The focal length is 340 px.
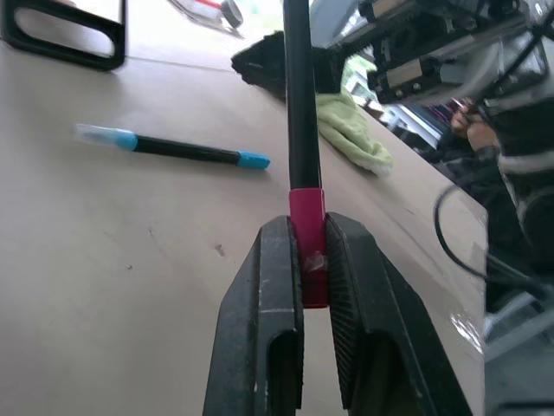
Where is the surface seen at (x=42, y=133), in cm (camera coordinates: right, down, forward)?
(-12.4, -4.0, 17.9)

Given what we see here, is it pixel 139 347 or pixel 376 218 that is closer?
pixel 139 347

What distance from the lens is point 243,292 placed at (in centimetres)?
6.7

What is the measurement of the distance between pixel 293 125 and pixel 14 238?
0.378ft

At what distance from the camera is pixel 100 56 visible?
0.259 meters

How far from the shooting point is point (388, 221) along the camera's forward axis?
0.343 m

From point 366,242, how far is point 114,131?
184 mm

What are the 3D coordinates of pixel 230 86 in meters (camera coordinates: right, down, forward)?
(-0.052, -0.137, 0.383)

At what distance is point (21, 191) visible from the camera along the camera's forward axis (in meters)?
0.146

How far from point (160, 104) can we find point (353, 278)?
24.8cm

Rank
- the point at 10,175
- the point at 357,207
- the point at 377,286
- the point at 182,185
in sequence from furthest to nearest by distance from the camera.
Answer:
the point at 357,207
the point at 182,185
the point at 10,175
the point at 377,286

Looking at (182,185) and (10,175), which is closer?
(10,175)

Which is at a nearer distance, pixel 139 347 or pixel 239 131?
pixel 139 347

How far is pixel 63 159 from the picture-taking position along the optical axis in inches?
6.80

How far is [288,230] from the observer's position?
0.284 ft

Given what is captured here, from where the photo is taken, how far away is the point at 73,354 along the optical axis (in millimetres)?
110

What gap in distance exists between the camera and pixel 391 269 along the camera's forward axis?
7.0 centimetres

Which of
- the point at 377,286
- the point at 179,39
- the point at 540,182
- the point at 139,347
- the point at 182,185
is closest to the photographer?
the point at 377,286

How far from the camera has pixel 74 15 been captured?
0.785 feet

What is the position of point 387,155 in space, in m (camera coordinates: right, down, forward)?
(0.134, -0.064, 0.415)

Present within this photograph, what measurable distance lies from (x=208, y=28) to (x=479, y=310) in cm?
50.2

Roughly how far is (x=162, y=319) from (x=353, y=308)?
0.321 feet

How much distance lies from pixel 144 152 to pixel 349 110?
0.309m
